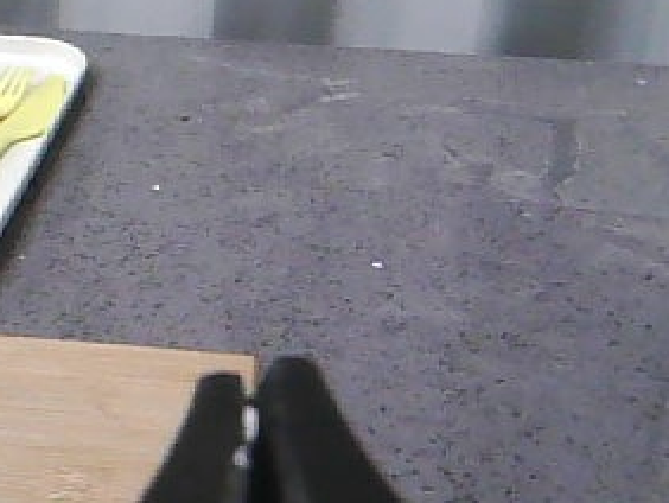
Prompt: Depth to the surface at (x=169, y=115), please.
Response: approximately 62.8 cm

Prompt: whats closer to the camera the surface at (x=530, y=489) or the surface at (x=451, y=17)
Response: the surface at (x=530, y=489)

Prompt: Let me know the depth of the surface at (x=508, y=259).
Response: approximately 52.5 cm

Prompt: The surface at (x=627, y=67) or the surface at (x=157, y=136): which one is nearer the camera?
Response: the surface at (x=157, y=136)

